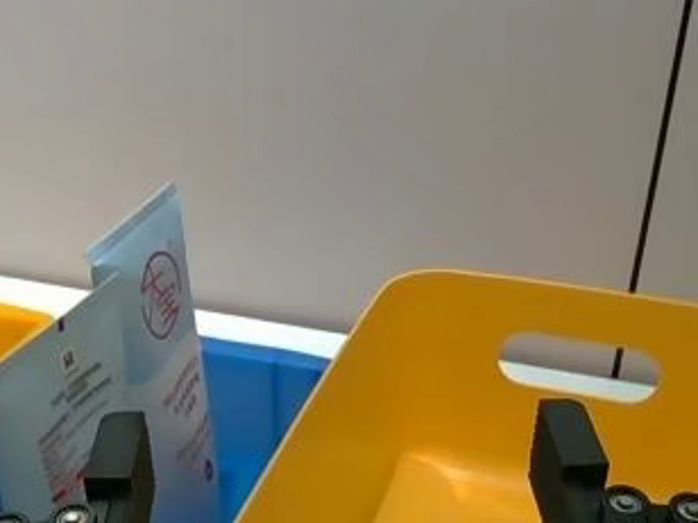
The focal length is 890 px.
**I'd like the distance from the camera to the spot at pixel [227, 372]. Measure in centimetres. Leave out the unit.**
47.2

**Give me the depth of the spot at pixel [134, 53]. Measure in centimetres. Leave out the unit.**
57.8

**Figure out whether the spot at pixel [665, 306] or the spot at pixel [239, 55] is nearer the camera.**
spot at pixel [665, 306]

